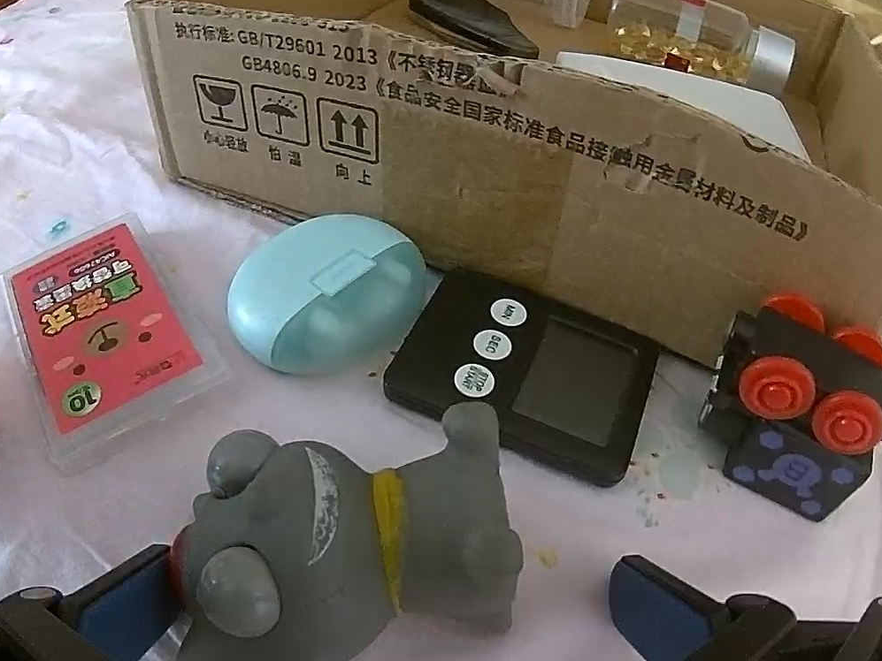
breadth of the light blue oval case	2 inches
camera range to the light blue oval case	7 inches
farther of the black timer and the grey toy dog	the black timer
